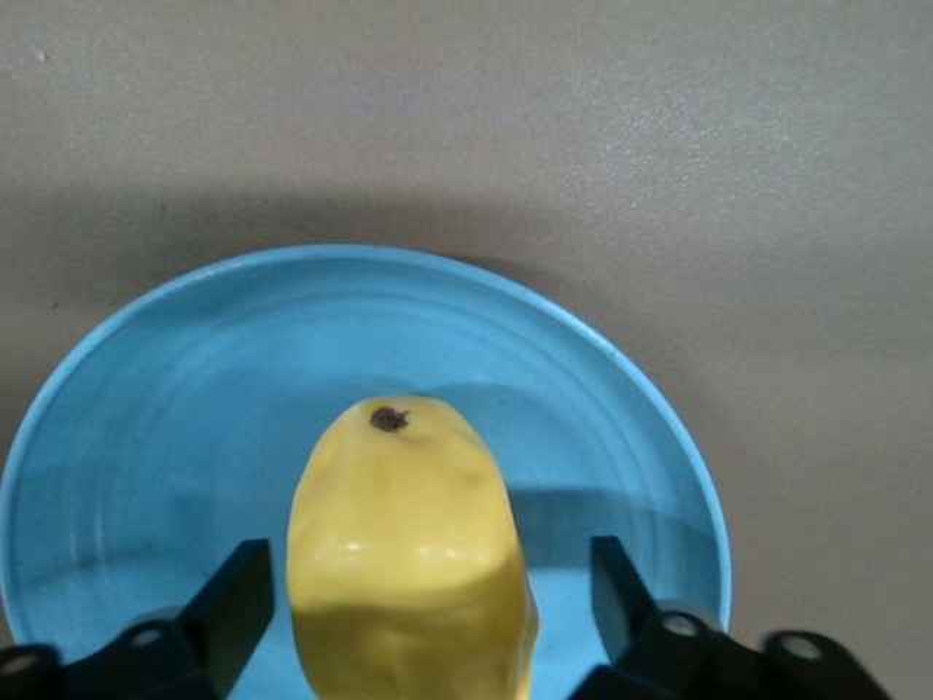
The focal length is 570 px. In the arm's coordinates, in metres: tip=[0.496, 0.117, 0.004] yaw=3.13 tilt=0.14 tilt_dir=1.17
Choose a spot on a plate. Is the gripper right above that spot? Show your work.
Plate: at (161, 394)
Going straight down, the gripper lands at: (436, 537)
Offset right in the picture ≈ -0.074 m
Offset up in the picture ≈ 0.050 m
Picture right, in the arm's axes = (cos(yaw), sin(yaw)) = (cos(3.13), sin(3.13)) = (-1.000, 0.012)
Picture up, in the arm's axes = (-sin(yaw), cos(yaw)) = (-0.012, -1.000)
Move = offset right × picture right + offset up × picture up = -0.074 × (-1.000, 0.012) + 0.050 × (-0.012, -1.000) = (0.073, -0.051) m
Target = tip + move = (0.496, 0.117) + (0.073, -0.051) = (0.569, 0.066) m
Distance to move = √(0.073² + (-0.051)²) = 0.089 m
Lined up (within 0.02 m)? 0.089 ≥ 0.02, so no
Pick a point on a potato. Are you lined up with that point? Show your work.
Potato: at (410, 541)
Going straight down, the gripper lands at: (436, 537)
Offset right in the picture ≈ 0.003 m
Offset up in the picture ≈ 0.039 m
Picture right, in the arm's axes = (cos(yaw), sin(yaw)) = (cos(3.13), sin(3.13)) = (-1.000, 0.012)
Picture up, in the arm's axes = (-sin(yaw), cos(yaw)) = (-0.012, -1.000)
Move = offset right × picture right + offset up × picture up = 0.003 × (-1.000, 0.012) + 0.039 × (-0.012, -1.000) = (-0.003, -0.039) m
Target = tip + move = (0.496, 0.117) + (-0.003, -0.039) = (0.493, 0.078) m
Distance to move = √((-0.003)² + (-0.039)²) = 0.039 m
Lined up (within 0.02 m)? 0.039 ≥ 0.02, so no
